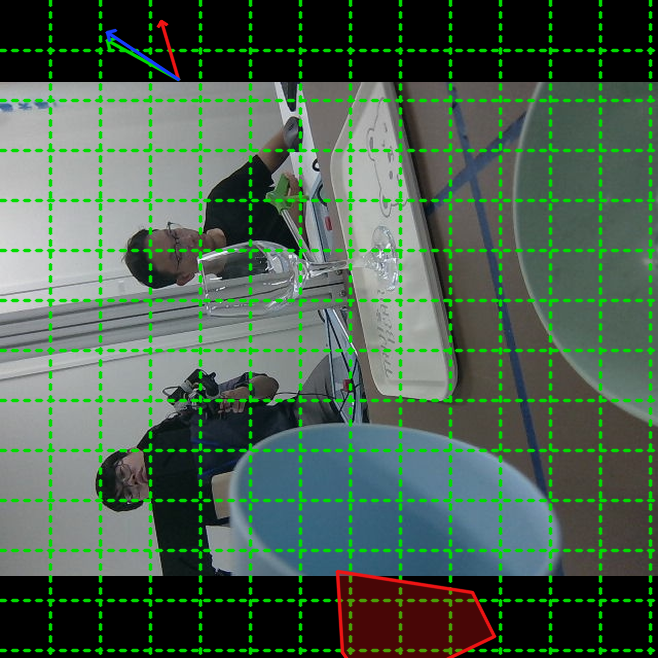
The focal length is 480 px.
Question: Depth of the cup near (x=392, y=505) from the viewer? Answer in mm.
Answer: 179

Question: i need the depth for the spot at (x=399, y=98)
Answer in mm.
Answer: 418

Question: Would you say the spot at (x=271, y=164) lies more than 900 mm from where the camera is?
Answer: Yes

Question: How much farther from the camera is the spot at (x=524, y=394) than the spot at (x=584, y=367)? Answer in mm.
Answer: 139

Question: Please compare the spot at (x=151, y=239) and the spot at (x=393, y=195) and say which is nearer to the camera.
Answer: spot at (x=393, y=195)

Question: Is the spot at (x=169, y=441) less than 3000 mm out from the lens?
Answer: Yes

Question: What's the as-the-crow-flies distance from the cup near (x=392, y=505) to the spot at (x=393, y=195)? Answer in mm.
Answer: 354

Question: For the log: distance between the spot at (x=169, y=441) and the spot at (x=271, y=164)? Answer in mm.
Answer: 989

